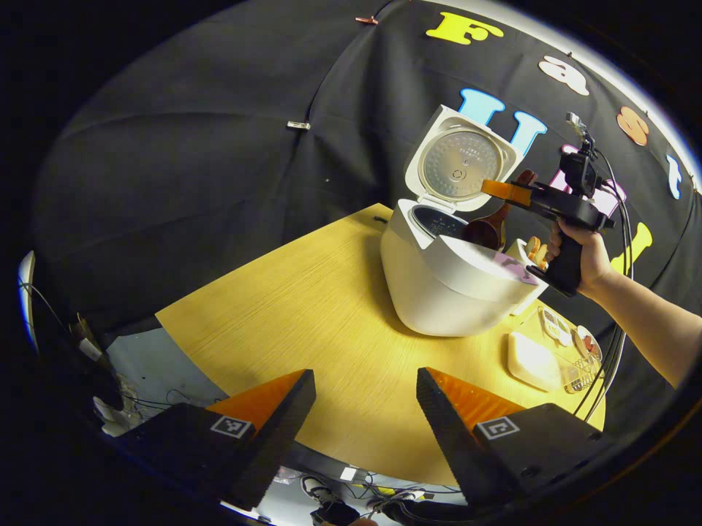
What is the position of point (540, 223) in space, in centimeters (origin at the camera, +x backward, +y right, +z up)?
(-62.2, 67.4, 16.7)

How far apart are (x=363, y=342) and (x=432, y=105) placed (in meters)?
0.874

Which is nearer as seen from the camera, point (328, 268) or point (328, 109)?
point (328, 268)

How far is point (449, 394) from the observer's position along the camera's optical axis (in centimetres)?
10.2

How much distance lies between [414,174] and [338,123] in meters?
0.520

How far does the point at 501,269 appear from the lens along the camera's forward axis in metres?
0.273

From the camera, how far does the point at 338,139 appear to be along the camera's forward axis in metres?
0.783

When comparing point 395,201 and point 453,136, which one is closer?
point 453,136

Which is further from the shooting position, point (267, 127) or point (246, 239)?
point (246, 239)

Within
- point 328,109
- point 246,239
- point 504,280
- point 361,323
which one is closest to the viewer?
point 504,280

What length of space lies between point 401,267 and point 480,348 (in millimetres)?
259

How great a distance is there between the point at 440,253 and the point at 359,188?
0.667 meters

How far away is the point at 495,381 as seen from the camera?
0.323 m

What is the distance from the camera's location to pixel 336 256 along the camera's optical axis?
50.5 centimetres

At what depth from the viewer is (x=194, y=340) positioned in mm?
240

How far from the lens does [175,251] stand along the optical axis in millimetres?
621

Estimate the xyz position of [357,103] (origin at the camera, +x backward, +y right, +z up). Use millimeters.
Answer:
(-697, 15, 694)

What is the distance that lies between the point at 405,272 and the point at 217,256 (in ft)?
2.440

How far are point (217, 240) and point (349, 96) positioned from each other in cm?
80.0

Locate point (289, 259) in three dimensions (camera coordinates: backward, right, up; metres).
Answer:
(-0.449, -0.120, 0.008)

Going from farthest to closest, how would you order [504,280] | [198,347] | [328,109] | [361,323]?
1. [328,109]
2. [361,323]
3. [504,280]
4. [198,347]

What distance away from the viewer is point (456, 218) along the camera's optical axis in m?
0.512

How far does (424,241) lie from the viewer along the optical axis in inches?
13.94
